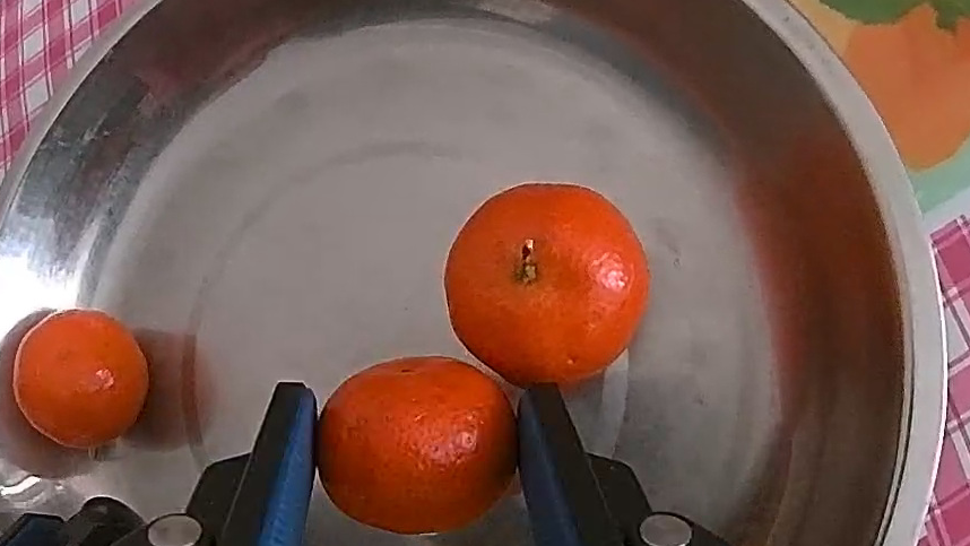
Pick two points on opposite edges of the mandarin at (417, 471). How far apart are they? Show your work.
Real span: about 3.2 cm
Edges: (417, 356), (417, 534)
Apparent span = 534 - 356 = 178 px
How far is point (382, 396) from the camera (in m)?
0.12
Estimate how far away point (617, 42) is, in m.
0.16
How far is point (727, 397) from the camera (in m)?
0.13
